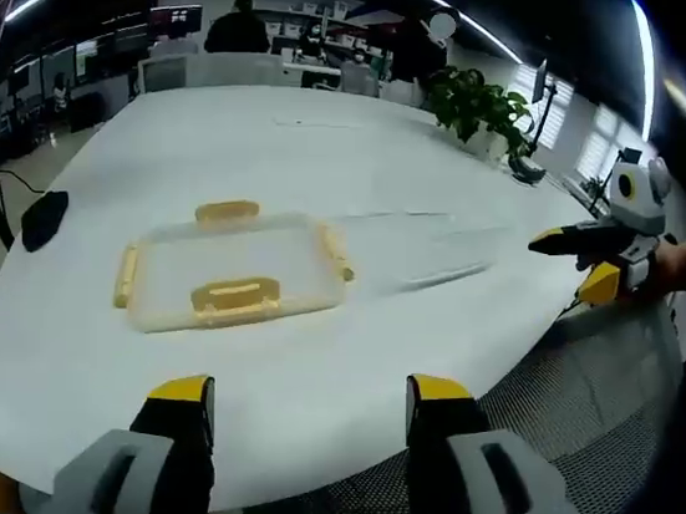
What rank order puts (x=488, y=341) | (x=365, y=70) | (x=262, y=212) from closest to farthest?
(x=488, y=341) < (x=262, y=212) < (x=365, y=70)

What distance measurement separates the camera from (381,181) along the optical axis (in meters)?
0.40

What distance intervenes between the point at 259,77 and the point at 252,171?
921 millimetres

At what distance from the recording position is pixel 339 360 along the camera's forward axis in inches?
6.83

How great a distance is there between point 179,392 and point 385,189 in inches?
13.99

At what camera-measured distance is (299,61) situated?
348.9cm

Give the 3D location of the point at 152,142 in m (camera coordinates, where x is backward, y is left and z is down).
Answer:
(-0.356, 0.345, -0.212)

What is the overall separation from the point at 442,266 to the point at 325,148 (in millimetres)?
301

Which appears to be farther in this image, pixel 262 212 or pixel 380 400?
pixel 262 212

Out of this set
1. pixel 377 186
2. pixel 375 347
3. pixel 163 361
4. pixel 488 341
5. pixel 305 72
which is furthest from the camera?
pixel 305 72

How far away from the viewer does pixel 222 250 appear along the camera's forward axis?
0.22m

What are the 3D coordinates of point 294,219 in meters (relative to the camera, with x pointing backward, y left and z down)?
(-0.272, 0.051, -0.039)

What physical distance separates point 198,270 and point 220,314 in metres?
0.06

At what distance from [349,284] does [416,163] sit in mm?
382

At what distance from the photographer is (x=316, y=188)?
1.087 feet

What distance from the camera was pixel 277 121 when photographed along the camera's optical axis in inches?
20.65

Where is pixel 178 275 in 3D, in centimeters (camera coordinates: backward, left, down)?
(-18.5, 13.4, 1.6)

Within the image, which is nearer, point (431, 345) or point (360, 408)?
point (360, 408)

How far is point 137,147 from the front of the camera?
0.34 meters

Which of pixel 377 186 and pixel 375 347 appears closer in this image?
pixel 375 347

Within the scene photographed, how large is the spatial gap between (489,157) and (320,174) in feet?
2.21

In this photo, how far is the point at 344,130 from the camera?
56.8 centimetres

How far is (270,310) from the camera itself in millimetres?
175
